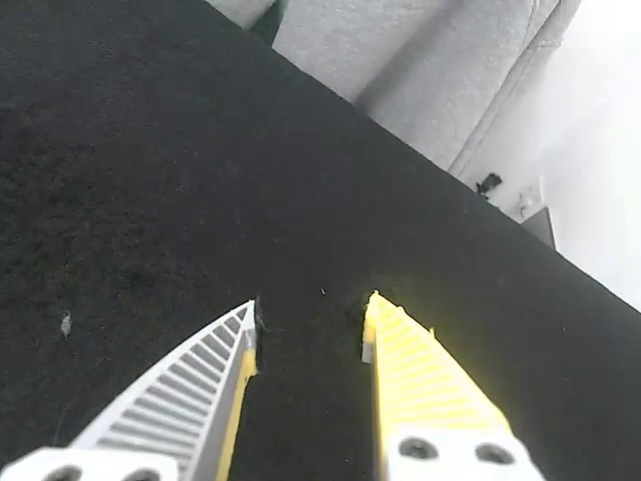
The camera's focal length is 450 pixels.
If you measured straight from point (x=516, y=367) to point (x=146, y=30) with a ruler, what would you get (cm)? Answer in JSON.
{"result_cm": 39.0}
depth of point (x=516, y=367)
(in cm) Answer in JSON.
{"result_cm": 33.7}
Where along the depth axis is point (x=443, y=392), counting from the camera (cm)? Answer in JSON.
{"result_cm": 9.1}
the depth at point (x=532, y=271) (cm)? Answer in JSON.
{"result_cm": 42.6}
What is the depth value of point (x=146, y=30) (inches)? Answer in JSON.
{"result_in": 14.6}
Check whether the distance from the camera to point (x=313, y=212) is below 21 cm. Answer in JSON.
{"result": false}
